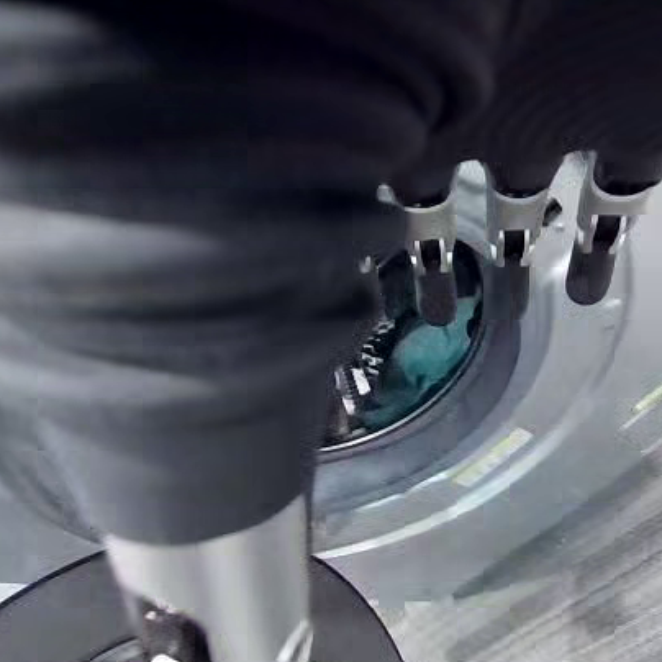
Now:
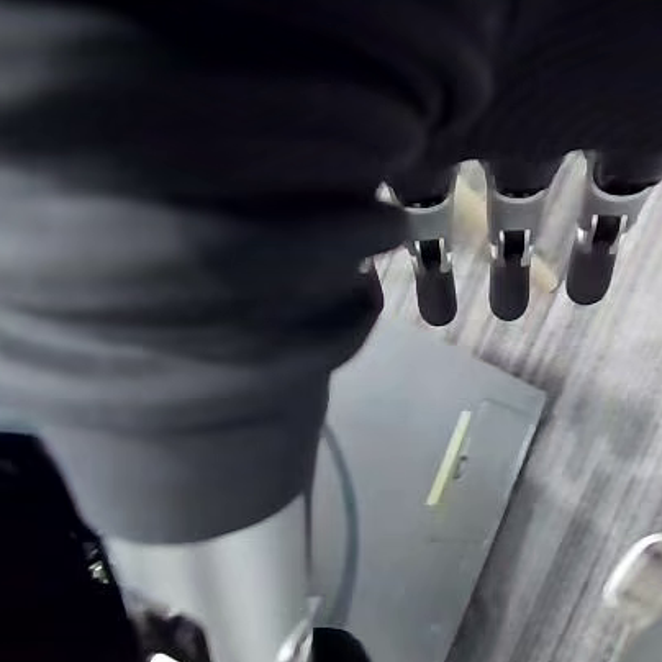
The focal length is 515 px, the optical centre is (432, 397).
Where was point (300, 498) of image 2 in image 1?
on the gripper
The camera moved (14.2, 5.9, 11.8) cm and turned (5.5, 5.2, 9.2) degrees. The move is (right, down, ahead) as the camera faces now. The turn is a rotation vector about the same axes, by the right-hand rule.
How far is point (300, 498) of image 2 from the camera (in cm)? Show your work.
Same point in image 1: it moves with the camera, so can't triangulate
Depth by eye ≈ 8.0 cm
